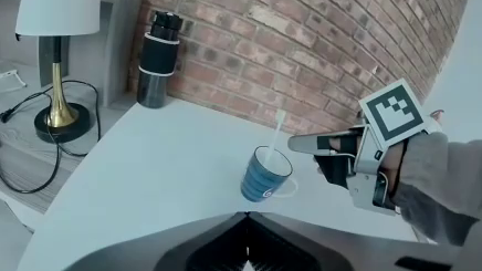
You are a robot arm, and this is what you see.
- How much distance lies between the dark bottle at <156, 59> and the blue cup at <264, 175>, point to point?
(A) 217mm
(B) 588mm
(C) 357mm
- (C) 357mm
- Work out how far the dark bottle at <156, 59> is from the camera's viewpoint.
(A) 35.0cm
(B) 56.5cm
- (A) 35.0cm
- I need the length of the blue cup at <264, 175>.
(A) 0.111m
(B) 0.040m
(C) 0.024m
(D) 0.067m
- (A) 0.111m
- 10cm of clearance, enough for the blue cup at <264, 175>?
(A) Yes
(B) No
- (A) Yes
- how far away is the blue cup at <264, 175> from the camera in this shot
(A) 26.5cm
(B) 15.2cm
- (A) 26.5cm
